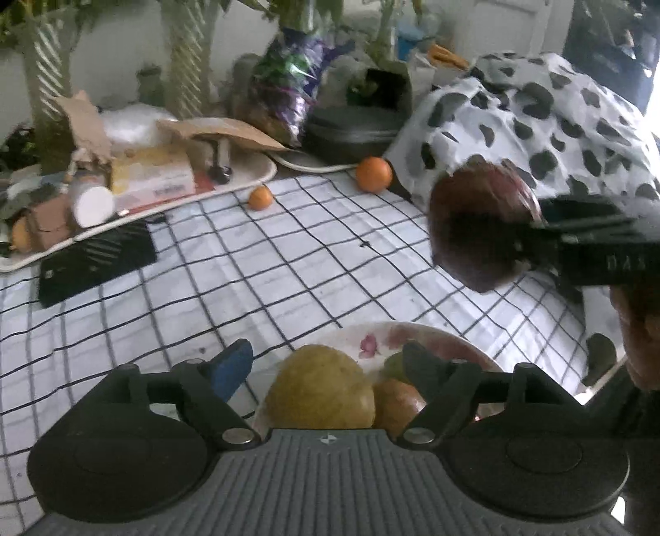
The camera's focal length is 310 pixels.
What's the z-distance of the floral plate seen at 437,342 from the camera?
Around 22.8 cm.
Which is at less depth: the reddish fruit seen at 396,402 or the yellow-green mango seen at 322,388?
The yellow-green mango.
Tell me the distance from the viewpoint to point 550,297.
Around 33.1 cm.
